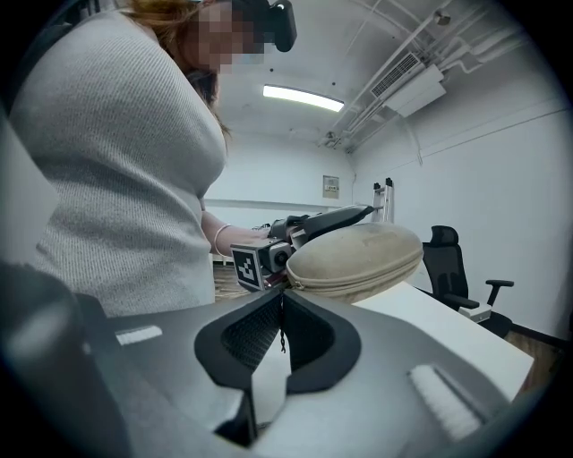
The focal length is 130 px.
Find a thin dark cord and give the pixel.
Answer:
(281, 332)

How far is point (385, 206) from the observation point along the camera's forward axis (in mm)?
1952

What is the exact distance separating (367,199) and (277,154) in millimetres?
2180

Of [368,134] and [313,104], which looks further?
[368,134]

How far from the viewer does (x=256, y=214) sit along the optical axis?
279.0 cm

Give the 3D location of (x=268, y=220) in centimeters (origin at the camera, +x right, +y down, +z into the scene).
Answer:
(-32.5, -8.6, 282.5)

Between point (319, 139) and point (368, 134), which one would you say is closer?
point (368, 134)

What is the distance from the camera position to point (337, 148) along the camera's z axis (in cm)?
298.2

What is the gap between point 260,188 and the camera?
9.068 feet

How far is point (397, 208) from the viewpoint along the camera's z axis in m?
1.883

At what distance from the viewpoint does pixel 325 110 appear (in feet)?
6.693

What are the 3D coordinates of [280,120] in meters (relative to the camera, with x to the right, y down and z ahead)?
(-0.059, -2.140, 2.380)

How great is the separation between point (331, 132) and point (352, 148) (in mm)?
989

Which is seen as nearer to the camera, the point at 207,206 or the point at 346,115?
the point at 346,115

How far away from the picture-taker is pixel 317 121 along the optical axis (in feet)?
7.645

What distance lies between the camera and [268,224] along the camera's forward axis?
2.717 metres

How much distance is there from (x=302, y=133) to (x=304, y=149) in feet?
1.234

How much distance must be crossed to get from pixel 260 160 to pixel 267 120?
2.831 feet
